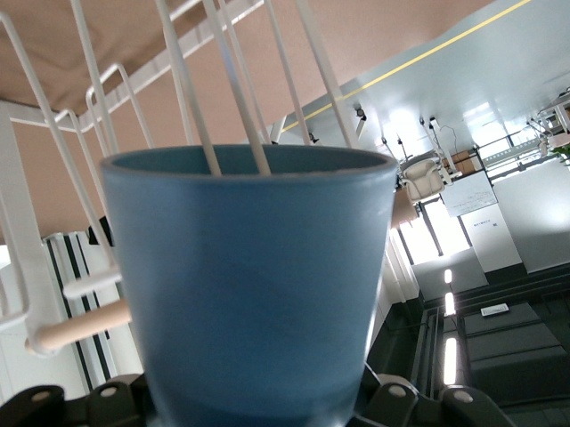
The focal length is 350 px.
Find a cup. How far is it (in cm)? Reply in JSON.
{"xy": [249, 284], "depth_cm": 6.8}
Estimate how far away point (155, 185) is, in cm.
6.3
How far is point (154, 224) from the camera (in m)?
0.066
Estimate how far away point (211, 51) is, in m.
0.276
